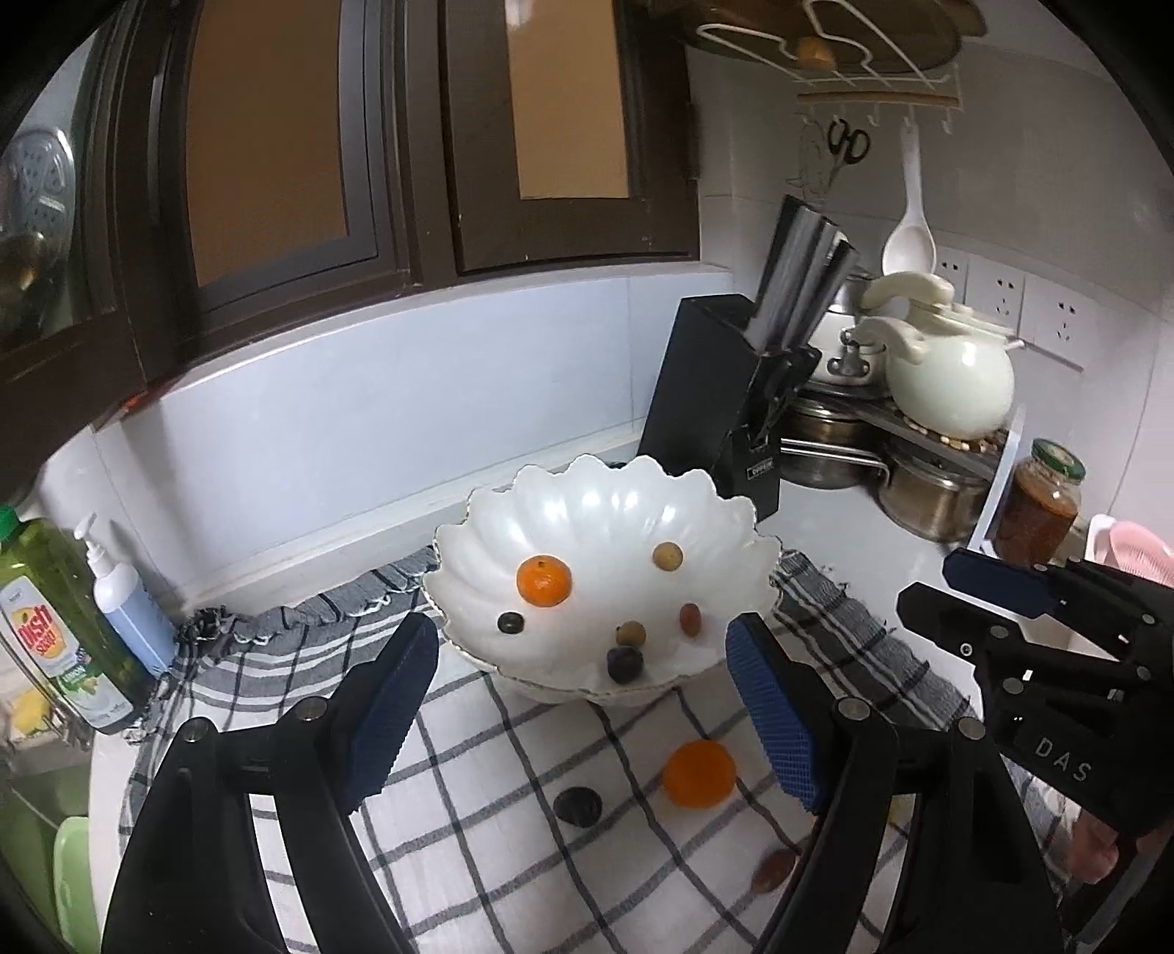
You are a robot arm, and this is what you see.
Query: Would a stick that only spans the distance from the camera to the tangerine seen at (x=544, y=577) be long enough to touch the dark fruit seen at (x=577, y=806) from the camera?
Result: yes
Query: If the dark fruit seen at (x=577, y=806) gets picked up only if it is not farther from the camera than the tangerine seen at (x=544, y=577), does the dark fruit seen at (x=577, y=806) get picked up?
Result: yes
